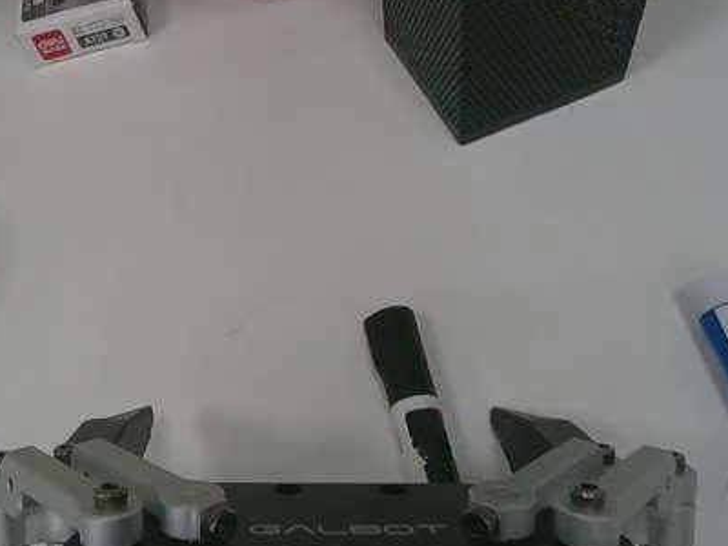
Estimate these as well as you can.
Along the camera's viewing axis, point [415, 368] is 22.2 cm out.
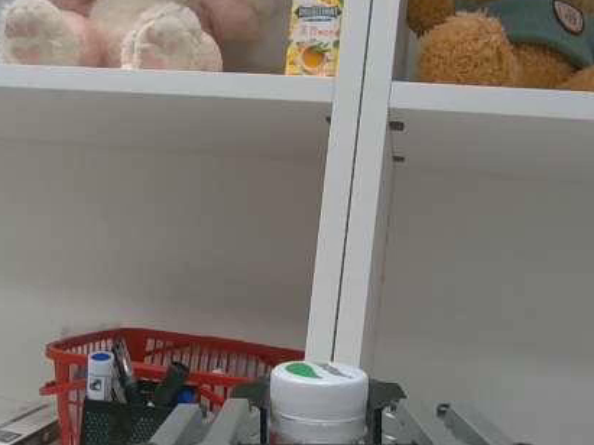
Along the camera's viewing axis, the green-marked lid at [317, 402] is 17.5 cm out.
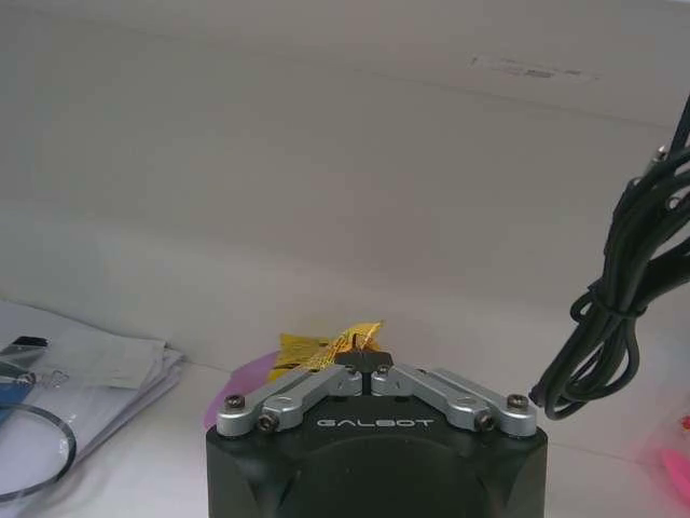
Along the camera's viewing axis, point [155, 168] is 42.1 cm out.
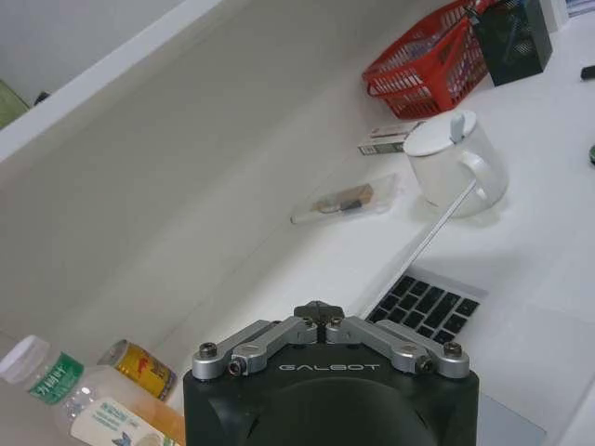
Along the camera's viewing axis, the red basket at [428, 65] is 58.5 cm out.
